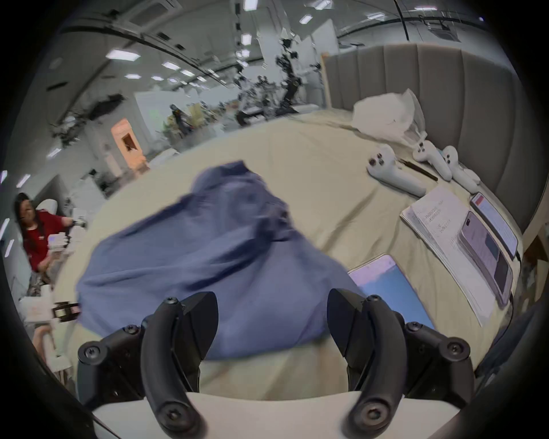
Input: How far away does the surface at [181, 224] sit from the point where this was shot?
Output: Roughly 28.6 cm
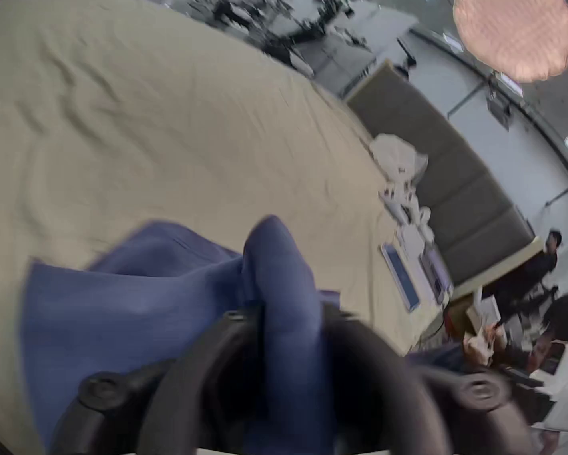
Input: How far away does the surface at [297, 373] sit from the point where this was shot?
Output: Roughly 7.5 cm
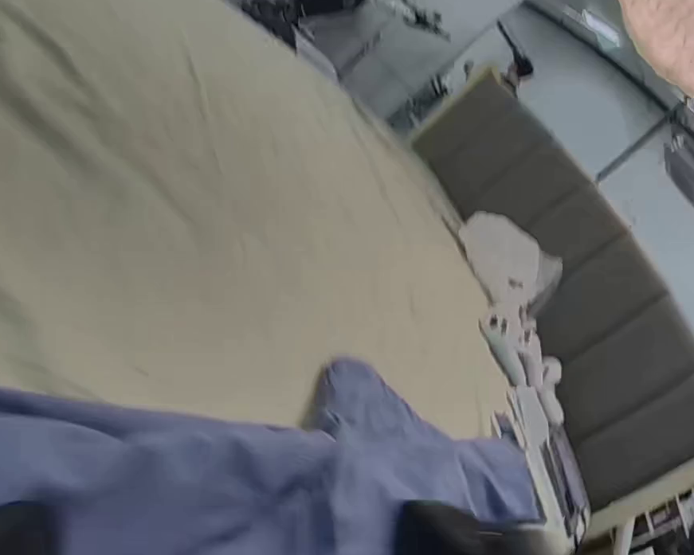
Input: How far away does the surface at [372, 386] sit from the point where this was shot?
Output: Roughly 31.6 cm
